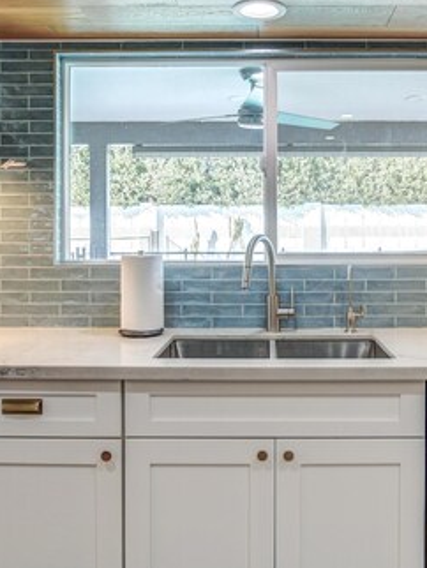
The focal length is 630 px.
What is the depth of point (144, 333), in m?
2.272
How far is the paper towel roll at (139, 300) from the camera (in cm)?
226.8
